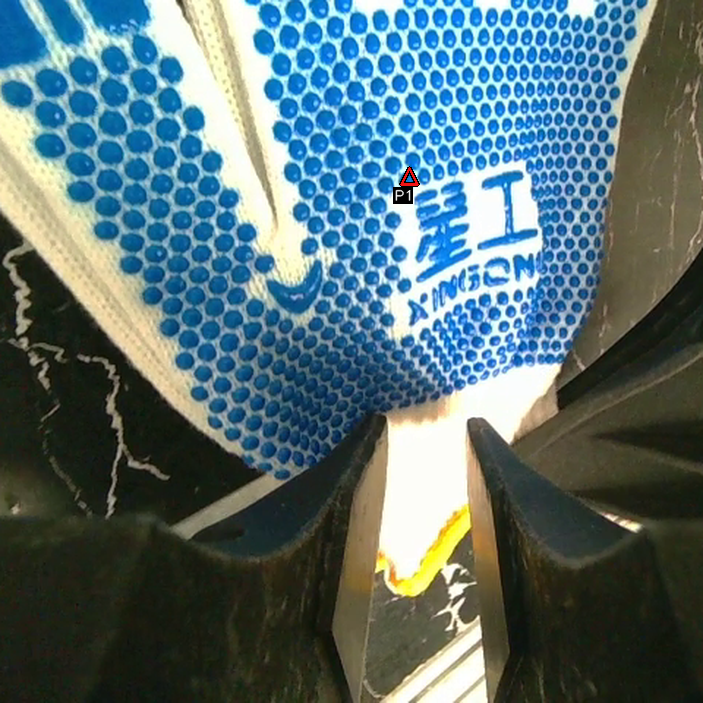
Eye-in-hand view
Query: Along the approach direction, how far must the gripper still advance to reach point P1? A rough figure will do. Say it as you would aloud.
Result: Two centimetres
